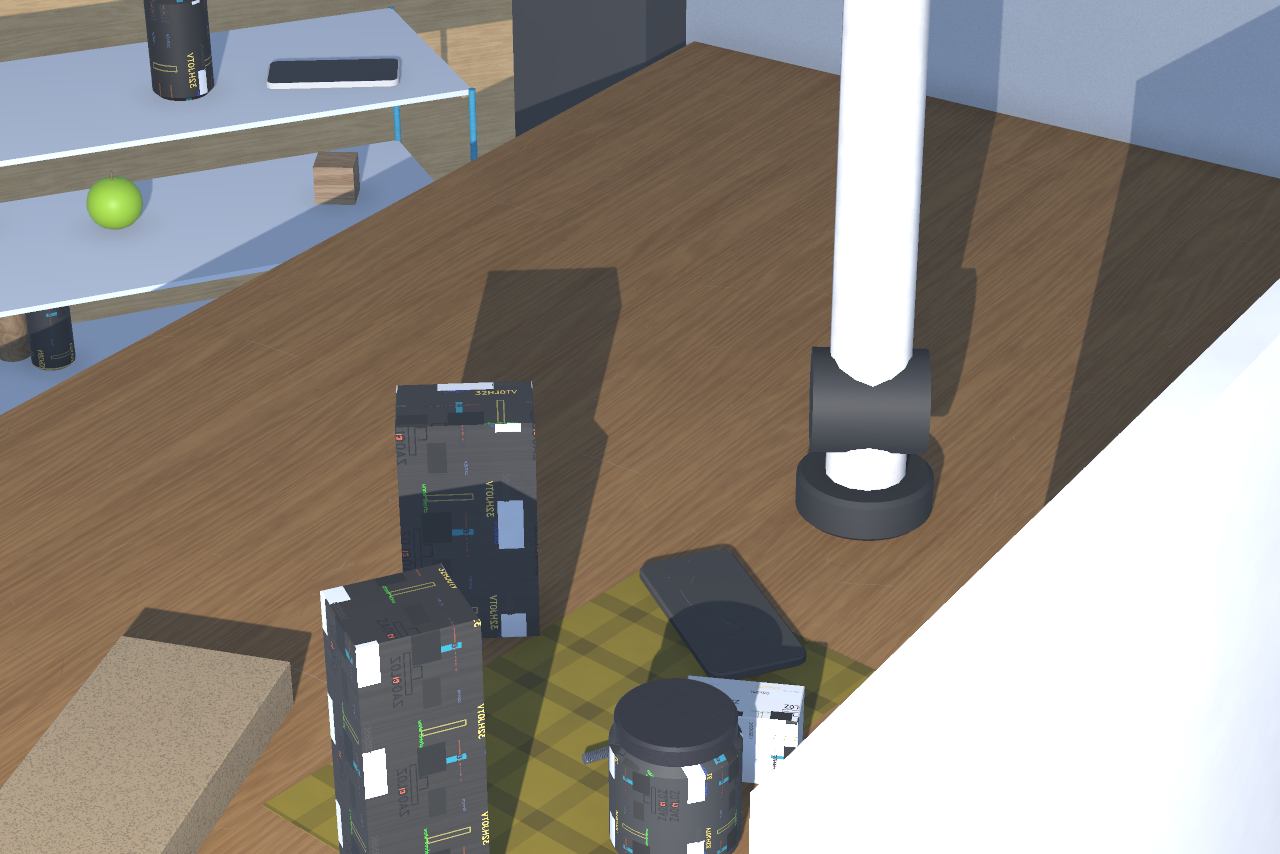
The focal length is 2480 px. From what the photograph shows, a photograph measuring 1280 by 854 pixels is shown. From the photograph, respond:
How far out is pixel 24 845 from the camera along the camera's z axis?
1561mm

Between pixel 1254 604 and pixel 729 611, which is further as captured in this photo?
pixel 729 611

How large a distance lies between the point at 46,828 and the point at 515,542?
0.40 meters

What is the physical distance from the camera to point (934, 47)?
8.992 ft

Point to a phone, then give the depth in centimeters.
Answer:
[722, 615], 184.2 centimeters

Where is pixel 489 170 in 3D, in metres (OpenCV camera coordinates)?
(-0.157, -0.268, 2.589)

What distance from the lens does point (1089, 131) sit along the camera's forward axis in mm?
2674

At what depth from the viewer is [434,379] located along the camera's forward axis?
7.170 ft

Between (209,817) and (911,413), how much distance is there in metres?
0.62

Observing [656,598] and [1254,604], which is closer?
[1254,604]

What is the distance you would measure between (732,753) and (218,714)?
0.36 m

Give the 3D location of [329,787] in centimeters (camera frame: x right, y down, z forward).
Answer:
(-21.0, 24.3, 167.5)

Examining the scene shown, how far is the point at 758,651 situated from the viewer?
180.1 cm

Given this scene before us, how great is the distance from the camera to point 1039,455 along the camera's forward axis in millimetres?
2068

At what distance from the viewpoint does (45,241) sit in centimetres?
292.4

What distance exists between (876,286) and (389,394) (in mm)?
496

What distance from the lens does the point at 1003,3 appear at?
2.67 m

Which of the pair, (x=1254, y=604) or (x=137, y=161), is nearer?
(x=1254, y=604)
